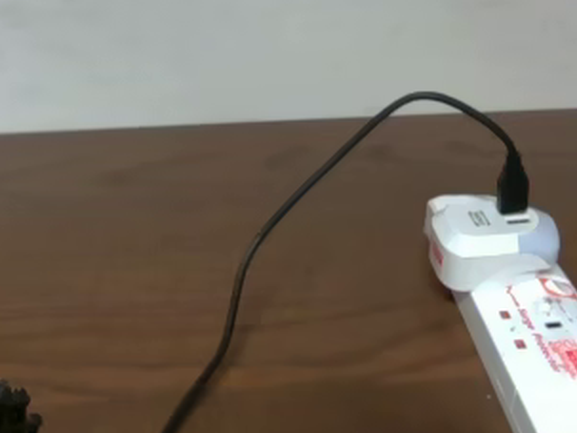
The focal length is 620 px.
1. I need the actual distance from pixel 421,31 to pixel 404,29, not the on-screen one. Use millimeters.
17 millimeters
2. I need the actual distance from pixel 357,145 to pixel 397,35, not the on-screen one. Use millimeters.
118 millimeters
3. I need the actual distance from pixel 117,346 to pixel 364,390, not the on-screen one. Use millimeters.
141 millimeters
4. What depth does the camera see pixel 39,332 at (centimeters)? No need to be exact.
36 centimeters
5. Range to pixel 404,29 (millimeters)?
577 millimeters
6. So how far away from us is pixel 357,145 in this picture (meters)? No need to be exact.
0.56 meters
